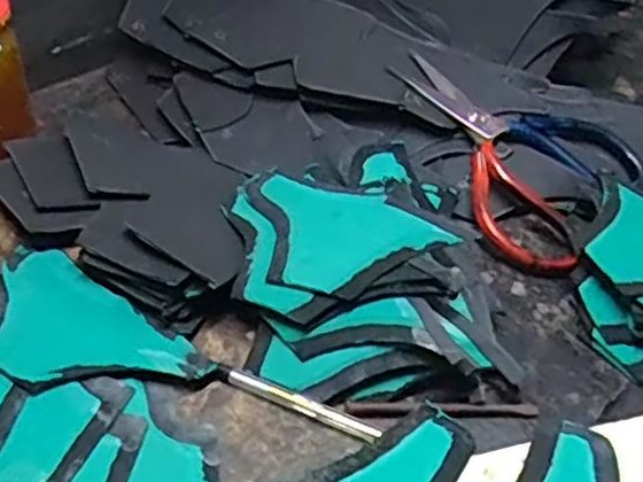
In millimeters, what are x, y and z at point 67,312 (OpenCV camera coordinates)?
(-141, 40, 413)

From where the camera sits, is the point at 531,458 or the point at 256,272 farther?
the point at 256,272

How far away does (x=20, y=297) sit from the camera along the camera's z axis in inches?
16.47

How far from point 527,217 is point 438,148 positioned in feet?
0.25

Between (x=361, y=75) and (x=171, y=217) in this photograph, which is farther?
(x=361, y=75)

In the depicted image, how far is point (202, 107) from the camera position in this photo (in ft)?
1.76

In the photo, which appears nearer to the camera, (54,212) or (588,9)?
(54,212)

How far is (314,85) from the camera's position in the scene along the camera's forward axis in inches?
20.71

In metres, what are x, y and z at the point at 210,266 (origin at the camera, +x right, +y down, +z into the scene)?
(-0.064, 0.015, 0.427)

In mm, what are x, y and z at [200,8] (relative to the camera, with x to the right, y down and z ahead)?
(-98, -187, 600)

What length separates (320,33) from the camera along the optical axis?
1.839ft

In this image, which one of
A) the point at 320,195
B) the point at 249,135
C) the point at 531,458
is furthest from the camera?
the point at 249,135

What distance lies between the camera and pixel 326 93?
522mm

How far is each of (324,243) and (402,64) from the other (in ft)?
0.62

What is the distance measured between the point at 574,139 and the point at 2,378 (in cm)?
39.9

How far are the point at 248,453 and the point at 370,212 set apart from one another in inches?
5.86

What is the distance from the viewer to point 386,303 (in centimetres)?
39.7

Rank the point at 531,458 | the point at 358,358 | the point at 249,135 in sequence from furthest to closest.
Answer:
the point at 249,135
the point at 358,358
the point at 531,458

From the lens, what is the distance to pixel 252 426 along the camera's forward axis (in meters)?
0.37

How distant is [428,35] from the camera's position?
57.3 centimetres

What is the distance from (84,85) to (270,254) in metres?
0.28

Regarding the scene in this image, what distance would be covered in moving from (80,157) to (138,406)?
187 mm

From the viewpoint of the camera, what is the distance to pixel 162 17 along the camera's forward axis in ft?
1.99
